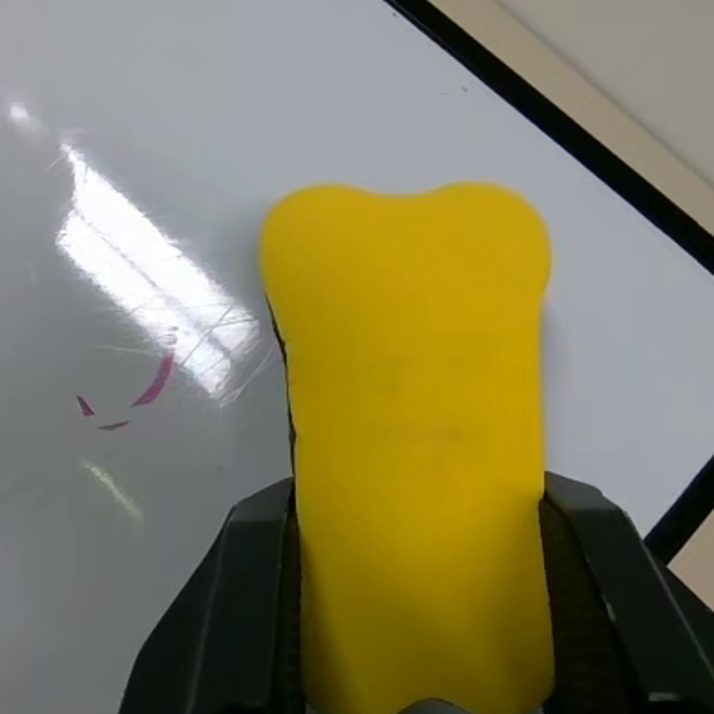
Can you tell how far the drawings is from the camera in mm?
114

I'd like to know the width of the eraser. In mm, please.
31

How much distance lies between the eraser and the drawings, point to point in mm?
50

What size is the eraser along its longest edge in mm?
65

